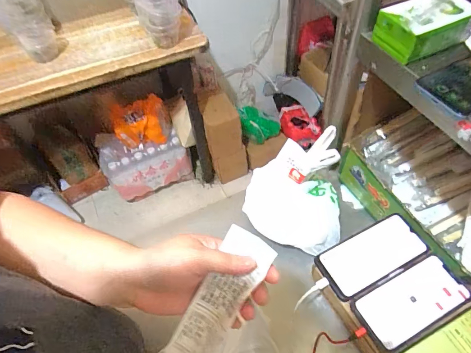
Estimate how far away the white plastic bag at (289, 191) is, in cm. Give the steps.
Opposite edges: (327, 127), (327, 249)
True size ≈ 21.0 cm
Size in the image = 249 - 127 = 122 px
Focal length ≈ 330 px
Distance from the camera = focal length · true size / size in the image = 330 · 21.0 / 122 = 56.8 cm
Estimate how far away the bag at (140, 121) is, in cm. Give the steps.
Opposite edges: (110, 121), (170, 121)
True size ≈ 25.7 cm
Size in the image = 170 - 110 = 60 px
Distance from the camera = focal length · true size / size in the image = 330 · 25.7 / 60 = 141.3 cm
